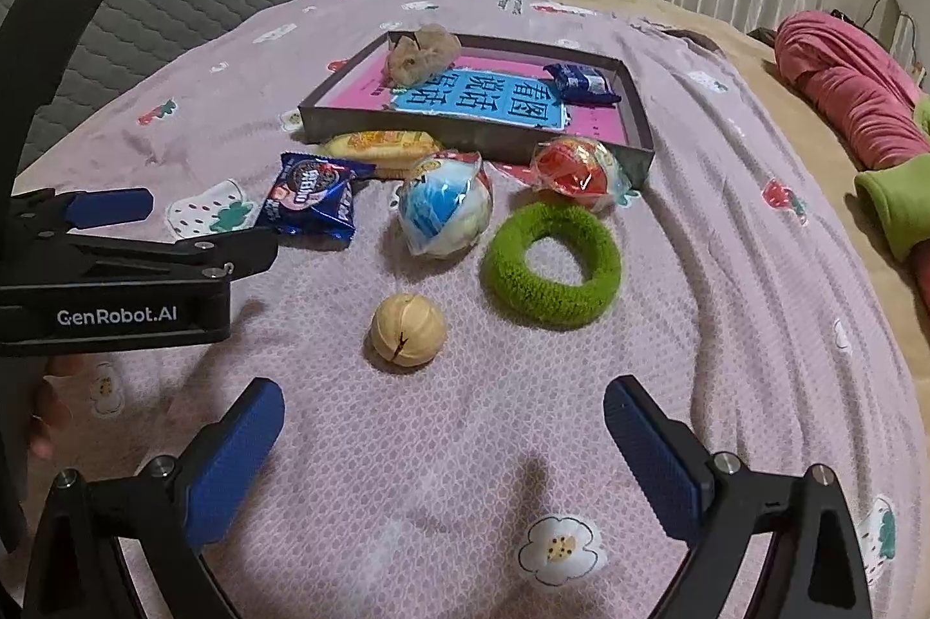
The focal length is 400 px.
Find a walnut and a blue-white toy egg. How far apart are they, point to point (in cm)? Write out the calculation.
Walnut: pixel (407, 329), depth ≈ 16.2 cm
Blue-white toy egg: pixel (446, 207), depth ≈ 18.9 cm
Gap across the image ≈ 5.7 cm
Depth gap = 18.9 - 16.2 = 2.7 cm
Distance = √(gap across the image² + depth gap²) = √(5.7² + 2.7²) = 6.3 cm
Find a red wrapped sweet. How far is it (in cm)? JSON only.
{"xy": [579, 173], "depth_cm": 21.8}
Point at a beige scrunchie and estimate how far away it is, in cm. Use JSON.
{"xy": [423, 54], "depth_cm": 38.4}
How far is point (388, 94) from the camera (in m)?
0.381
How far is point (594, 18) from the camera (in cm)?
63.0
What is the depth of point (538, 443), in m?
0.148
